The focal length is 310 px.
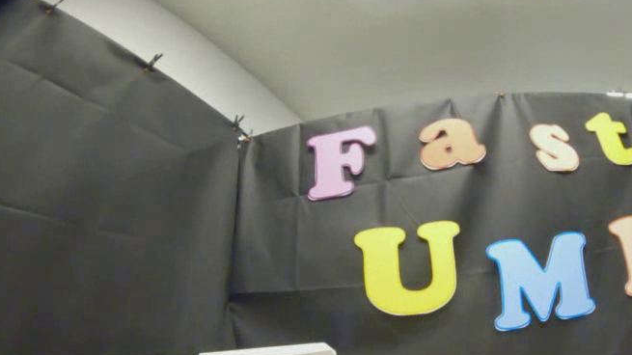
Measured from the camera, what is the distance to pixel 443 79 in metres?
2.798

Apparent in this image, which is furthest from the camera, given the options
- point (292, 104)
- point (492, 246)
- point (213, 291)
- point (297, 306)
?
point (292, 104)

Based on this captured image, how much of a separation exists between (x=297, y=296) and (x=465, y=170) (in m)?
0.795

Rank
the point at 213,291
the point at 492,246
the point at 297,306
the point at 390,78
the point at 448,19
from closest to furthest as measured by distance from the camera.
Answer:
the point at 492,246
the point at 297,306
the point at 213,291
the point at 448,19
the point at 390,78

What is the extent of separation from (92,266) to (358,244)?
854mm

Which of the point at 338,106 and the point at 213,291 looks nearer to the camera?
the point at 213,291

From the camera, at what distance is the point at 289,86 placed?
10.395ft

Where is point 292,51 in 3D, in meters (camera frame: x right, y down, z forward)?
(-0.236, -1.347, 2.654)

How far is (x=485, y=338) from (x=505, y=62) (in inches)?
108.63

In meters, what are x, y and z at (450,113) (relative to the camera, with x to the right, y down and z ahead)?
(0.550, -0.335, 1.201)

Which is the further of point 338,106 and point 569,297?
point 338,106

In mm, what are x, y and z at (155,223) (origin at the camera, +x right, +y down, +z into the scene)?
(-548, 146, 939)

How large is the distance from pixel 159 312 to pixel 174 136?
744 millimetres

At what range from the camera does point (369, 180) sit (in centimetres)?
115.1

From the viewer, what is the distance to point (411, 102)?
130.9 cm

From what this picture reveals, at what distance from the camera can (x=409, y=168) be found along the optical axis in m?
1.118

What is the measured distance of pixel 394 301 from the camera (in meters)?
0.860

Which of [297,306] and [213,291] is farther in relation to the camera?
[213,291]

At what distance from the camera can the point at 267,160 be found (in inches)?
55.80

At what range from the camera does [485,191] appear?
0.956m

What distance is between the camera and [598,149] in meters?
0.855

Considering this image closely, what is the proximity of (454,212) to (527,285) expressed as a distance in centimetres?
36.9

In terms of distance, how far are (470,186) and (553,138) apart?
46.6cm
